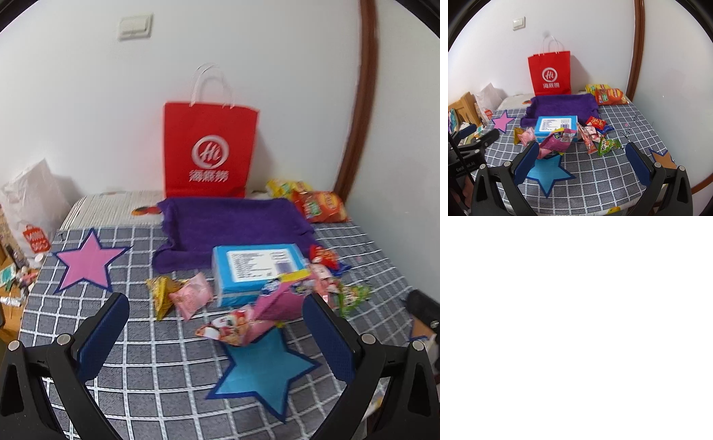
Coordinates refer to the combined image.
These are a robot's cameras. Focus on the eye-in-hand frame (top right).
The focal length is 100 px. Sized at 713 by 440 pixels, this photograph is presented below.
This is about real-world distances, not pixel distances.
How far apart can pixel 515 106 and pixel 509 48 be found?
15.69 inches

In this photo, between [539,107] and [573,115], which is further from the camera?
[539,107]

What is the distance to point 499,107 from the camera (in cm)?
52.8

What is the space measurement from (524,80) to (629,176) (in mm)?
782

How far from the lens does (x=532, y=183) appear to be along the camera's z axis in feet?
0.740

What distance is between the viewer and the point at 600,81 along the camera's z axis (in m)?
0.707

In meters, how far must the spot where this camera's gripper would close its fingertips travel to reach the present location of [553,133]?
0.169

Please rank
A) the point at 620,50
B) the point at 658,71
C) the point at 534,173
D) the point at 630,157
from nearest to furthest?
the point at 630,157, the point at 534,173, the point at 658,71, the point at 620,50

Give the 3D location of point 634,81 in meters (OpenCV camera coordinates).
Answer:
(0.404, -0.244, 0.687)

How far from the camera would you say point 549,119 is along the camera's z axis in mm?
372

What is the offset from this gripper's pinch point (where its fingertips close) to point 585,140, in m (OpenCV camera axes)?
(0.011, 0.060, 0.220)

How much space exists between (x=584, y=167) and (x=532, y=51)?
0.672 metres

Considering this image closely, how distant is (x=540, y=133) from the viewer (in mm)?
327

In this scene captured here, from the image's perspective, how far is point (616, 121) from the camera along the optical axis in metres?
0.456

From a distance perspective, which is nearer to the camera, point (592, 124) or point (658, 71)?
point (592, 124)

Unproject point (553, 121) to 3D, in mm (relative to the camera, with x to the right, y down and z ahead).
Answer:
(-108, 30, 368)

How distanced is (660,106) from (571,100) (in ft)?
1.755

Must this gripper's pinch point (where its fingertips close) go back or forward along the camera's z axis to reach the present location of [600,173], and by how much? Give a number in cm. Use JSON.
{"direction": "forward", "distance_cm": 14.4}

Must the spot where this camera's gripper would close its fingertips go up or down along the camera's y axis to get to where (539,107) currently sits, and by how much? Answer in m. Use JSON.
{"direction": "up", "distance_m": 0.070}

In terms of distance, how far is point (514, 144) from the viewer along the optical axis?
0.332 m

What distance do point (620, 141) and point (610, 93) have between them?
0.292 m

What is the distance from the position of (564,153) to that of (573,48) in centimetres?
57.6

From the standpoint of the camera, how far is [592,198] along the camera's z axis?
0.209 m

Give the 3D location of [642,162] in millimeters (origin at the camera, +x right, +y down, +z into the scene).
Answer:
(52, 43, 71)

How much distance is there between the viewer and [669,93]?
0.395 m

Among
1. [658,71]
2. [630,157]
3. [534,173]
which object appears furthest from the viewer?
[658,71]

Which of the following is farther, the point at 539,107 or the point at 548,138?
the point at 539,107
